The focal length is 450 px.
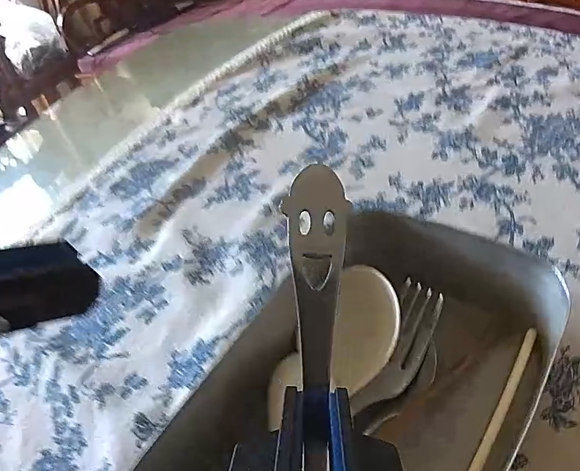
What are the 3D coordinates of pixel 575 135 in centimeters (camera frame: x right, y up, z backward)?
(24.2, 9.3, -32.5)

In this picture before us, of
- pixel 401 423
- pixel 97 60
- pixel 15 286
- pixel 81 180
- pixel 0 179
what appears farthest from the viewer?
pixel 97 60

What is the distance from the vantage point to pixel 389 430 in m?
0.193

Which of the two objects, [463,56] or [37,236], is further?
[463,56]

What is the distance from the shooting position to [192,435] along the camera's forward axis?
0.175 meters

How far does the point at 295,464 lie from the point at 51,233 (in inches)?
15.81

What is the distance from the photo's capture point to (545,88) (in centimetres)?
38.7

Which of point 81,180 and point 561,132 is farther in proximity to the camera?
point 81,180

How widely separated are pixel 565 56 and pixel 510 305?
1.352 feet

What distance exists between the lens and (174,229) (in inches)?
13.67

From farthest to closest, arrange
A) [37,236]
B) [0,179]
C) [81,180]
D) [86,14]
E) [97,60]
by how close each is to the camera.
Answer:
1. [86,14]
2. [97,60]
3. [0,179]
4. [81,180]
5. [37,236]

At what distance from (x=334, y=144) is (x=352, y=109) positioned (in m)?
0.063

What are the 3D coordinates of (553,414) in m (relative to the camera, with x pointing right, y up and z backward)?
(0.125, -0.082, -0.176)

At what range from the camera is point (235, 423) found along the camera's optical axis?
196mm

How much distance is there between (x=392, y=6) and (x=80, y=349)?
111.3cm

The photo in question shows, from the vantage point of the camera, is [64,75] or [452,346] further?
[64,75]

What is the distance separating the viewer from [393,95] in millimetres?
428

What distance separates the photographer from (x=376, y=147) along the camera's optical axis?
0.365 metres

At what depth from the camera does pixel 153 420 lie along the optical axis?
0.227 meters

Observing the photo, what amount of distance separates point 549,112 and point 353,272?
0.935 ft

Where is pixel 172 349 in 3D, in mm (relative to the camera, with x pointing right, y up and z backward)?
(-72, -68, -263)

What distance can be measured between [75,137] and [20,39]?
143.2 centimetres

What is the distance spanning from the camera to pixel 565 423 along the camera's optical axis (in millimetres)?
170
